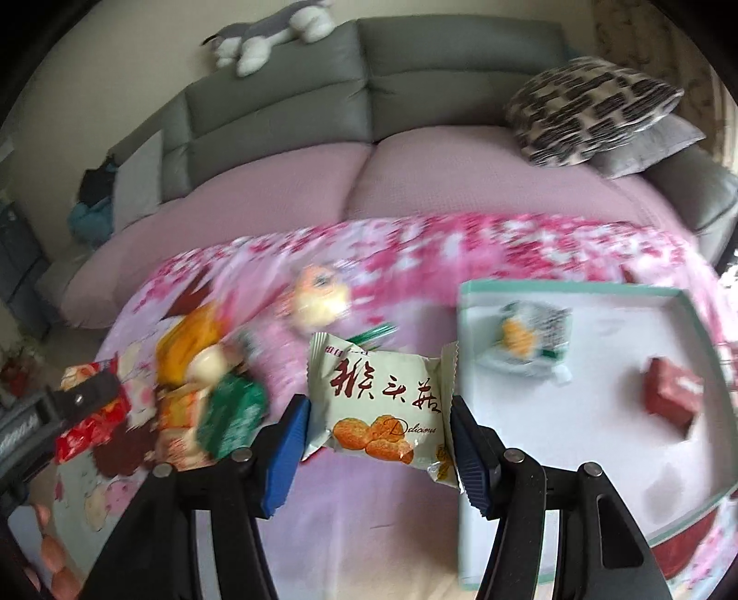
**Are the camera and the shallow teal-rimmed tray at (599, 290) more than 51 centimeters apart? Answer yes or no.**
No.

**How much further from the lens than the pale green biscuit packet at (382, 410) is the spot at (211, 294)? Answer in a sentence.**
The spot at (211, 294) is farther by 22.7 centimeters.

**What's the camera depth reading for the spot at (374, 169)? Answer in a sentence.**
The depth is 54.1 centimeters.

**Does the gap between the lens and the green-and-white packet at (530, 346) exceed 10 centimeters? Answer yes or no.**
Yes.

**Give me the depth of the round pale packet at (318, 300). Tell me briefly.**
24.0 centimeters from the camera.

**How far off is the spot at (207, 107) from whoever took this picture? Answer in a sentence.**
Its depth is about 75.4 centimeters.

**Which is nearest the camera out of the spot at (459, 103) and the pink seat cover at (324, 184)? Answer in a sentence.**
Pretty sure it's the pink seat cover at (324, 184).

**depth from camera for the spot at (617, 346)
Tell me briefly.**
19.0 centimeters, roughly.

